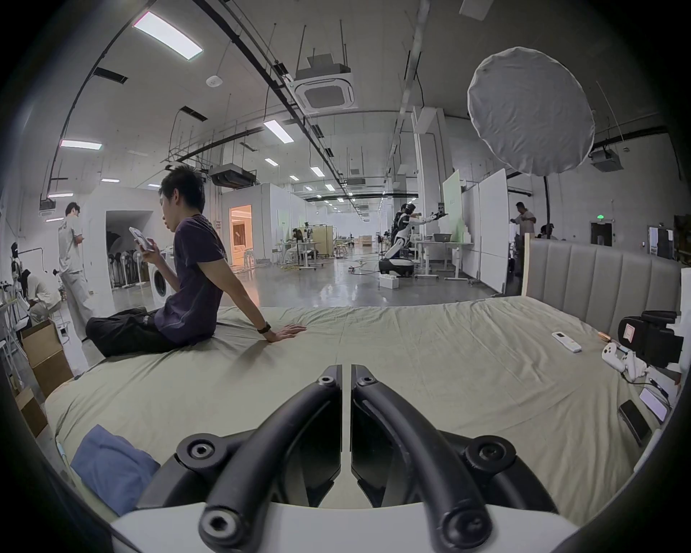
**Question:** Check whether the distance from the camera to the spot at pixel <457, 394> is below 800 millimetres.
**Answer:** yes

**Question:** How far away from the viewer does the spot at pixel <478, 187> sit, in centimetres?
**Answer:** roughly 288.0 centimetres

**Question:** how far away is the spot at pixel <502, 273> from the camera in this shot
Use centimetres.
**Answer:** roughly 232.0 centimetres

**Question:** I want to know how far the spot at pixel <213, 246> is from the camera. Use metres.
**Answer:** roughly 0.549 metres

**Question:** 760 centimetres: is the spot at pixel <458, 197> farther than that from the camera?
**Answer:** no

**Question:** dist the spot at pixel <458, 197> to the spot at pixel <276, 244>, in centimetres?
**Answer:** roughly 588.2 centimetres

